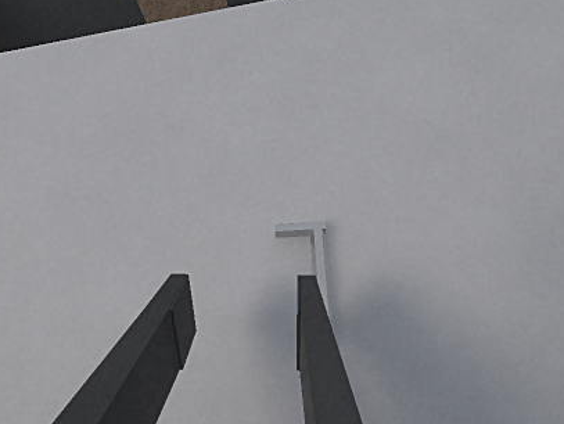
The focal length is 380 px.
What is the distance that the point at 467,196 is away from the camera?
6.21 inches

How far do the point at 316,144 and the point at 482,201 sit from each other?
77 millimetres

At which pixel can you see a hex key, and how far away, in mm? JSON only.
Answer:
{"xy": [318, 255], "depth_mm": 145}

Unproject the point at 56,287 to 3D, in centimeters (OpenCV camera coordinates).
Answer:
(-9.1, 3.1, 15.5)

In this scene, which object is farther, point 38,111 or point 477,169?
point 38,111

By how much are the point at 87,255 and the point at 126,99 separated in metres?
0.090

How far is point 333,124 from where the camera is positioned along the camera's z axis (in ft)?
0.604

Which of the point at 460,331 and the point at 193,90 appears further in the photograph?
the point at 193,90

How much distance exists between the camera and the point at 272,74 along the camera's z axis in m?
0.205

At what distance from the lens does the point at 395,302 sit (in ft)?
0.454

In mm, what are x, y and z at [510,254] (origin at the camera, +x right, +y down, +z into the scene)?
(89, 17, 143)

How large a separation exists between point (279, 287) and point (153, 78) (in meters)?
0.140

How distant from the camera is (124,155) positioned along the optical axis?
186 mm

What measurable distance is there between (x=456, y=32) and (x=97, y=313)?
0.226m

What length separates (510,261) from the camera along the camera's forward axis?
5.59 inches

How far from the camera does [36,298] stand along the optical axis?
0.502 ft

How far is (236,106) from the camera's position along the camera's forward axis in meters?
0.196
